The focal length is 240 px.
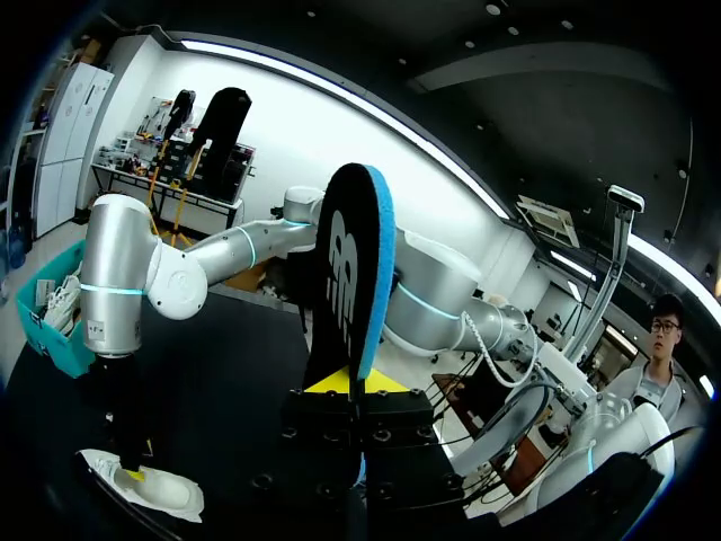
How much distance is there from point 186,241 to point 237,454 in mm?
2409

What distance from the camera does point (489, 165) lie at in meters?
3.34

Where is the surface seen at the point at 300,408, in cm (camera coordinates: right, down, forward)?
(-2.1, 4.8, 7.5)

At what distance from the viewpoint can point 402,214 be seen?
3612mm

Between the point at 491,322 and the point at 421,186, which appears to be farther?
the point at 421,186

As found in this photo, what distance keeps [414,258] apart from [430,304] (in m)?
0.07

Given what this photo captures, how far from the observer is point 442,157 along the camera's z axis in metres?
3.08

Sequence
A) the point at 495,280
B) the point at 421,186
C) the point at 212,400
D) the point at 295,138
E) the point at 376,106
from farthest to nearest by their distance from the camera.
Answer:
the point at 495,280 → the point at 421,186 → the point at 295,138 → the point at 376,106 → the point at 212,400

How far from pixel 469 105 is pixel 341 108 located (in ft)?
5.93

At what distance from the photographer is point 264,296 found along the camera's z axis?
103.8 centimetres

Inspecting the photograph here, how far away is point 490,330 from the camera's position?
456mm

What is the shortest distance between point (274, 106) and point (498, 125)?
313.9cm

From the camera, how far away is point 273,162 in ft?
8.72

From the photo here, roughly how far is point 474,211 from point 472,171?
99.5 centimetres

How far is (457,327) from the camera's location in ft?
1.25

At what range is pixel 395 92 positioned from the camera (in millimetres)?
2439

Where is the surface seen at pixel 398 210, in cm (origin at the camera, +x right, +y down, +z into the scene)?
(61.2, -101.8, 355.0)

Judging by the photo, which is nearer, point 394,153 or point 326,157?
point 326,157

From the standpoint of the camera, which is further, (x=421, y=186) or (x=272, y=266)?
(x=421, y=186)

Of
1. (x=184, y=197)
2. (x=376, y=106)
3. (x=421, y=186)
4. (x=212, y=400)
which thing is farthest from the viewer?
(x=421, y=186)

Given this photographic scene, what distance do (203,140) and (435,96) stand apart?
9.976 ft

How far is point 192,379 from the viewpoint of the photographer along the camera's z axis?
1.545ft

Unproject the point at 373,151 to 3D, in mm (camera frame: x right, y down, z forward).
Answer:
(211, -1767, 3052)
